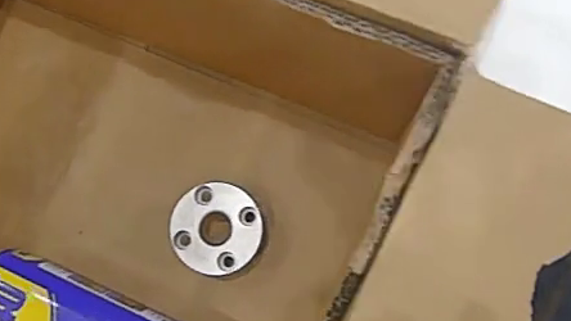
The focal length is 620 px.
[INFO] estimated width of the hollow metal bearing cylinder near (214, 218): 57 millimeters
